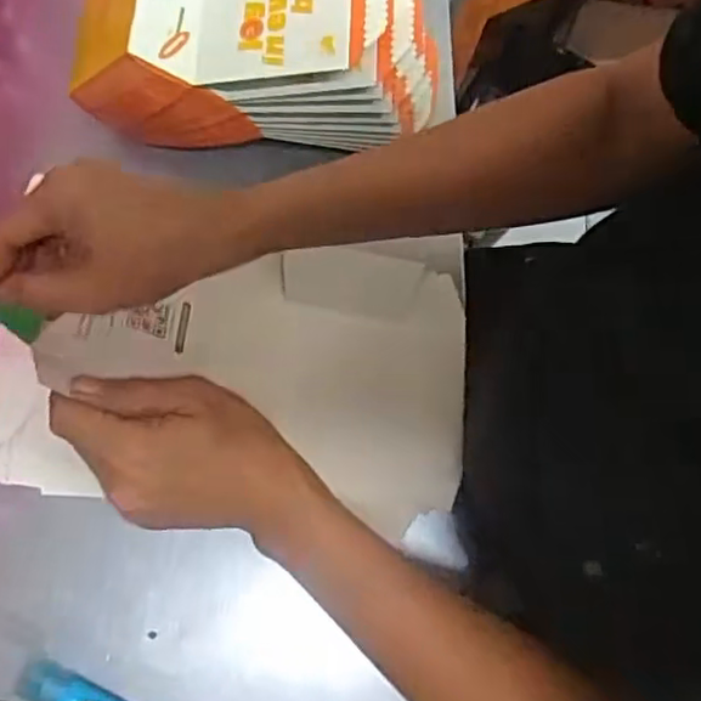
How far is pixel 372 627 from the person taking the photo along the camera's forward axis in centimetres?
41.7

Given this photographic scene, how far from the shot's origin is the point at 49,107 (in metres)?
0.69

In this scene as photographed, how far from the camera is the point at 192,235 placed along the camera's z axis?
0.38 meters

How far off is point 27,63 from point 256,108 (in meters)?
0.29

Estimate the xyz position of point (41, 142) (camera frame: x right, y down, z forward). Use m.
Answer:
(-0.292, -0.200, 0.691)

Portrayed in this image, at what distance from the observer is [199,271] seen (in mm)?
395

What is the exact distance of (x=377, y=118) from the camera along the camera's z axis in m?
0.54

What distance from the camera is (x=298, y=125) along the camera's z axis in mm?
548

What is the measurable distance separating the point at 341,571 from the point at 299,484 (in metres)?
0.05

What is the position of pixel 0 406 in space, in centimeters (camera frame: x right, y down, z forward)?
(-23.8, 3.1, 53.3)

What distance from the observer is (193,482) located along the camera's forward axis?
1.352 feet

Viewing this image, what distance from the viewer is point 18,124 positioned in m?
0.67

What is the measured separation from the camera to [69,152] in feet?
2.33

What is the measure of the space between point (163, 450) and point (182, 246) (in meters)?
0.10

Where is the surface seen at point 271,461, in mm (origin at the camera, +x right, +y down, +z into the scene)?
(-42, 52, 422)
